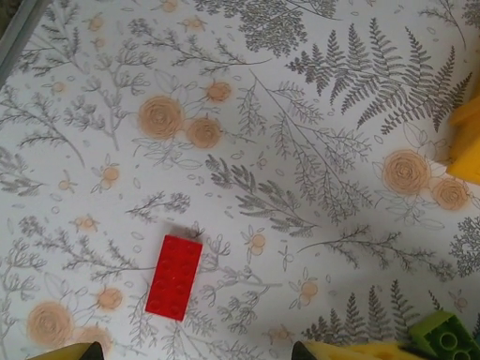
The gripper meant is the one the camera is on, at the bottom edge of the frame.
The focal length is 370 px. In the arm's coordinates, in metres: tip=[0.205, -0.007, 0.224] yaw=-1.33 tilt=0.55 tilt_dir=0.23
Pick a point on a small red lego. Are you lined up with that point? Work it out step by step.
Small red lego: pixel (180, 253)
Where the gripper would land: (195, 292)
Offset right in the image ≈ -0.012 m
Offset up in the image ≈ 0.032 m
Image right, in the arm's axes = (cos(yaw), sin(yaw)) = (cos(-1.33), sin(-1.33)) = (0.238, -0.971)
Image up, in the arm's axes = (-sin(yaw), cos(yaw)) = (0.971, 0.238)
Move = offset right × image right + offset up × image up = -0.012 × (0.238, -0.971) + 0.032 × (0.971, 0.238) = (0.028, 0.019) m
New position = tip + move = (0.205, -0.007) + (0.028, 0.019) = (0.233, 0.012) m
Distance to move = √(0.028² + 0.019²) = 0.034 m
Lined up (within 0.02 m)? 0.034 ≥ 0.02, so no
